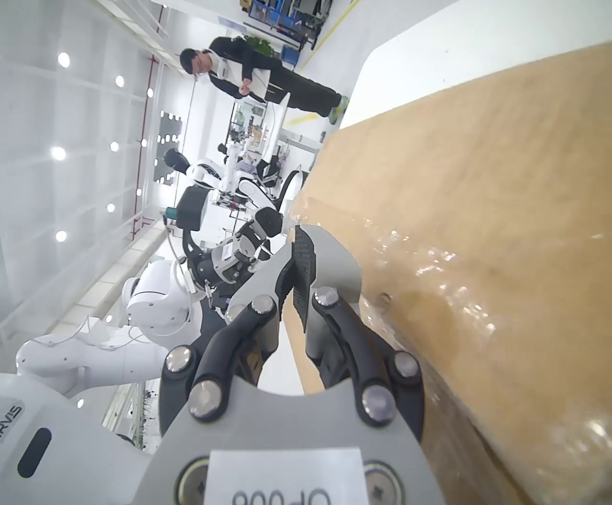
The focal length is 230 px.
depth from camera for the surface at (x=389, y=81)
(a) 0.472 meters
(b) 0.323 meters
a
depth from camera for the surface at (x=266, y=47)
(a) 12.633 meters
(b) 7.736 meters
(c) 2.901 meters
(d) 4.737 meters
d
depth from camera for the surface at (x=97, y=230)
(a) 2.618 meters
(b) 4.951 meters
b
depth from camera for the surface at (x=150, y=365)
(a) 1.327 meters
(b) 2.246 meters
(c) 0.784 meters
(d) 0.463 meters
d
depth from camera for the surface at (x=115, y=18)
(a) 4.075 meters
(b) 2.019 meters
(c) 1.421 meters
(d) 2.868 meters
a
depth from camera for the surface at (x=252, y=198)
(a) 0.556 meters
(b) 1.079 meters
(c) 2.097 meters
c
